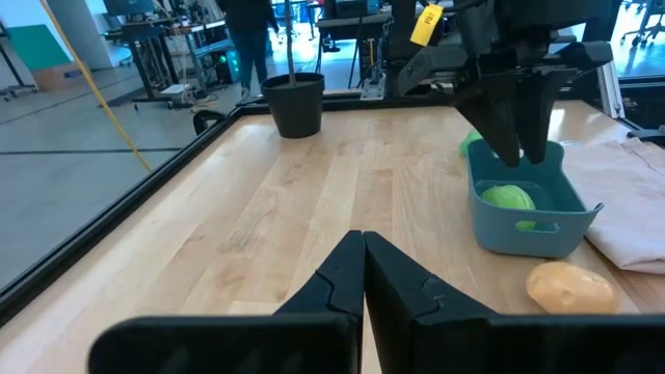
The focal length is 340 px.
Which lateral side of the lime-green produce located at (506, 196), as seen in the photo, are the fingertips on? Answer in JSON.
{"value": "left"}
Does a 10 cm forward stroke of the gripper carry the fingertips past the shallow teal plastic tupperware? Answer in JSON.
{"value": false}
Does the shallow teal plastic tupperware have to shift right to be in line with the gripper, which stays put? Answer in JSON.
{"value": false}
